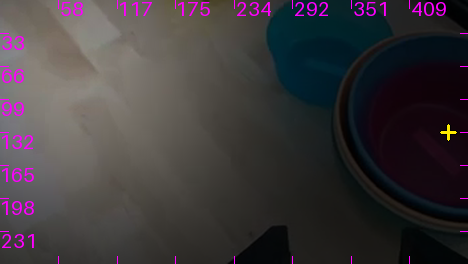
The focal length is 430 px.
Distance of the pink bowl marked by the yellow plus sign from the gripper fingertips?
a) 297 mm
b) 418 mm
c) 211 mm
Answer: a
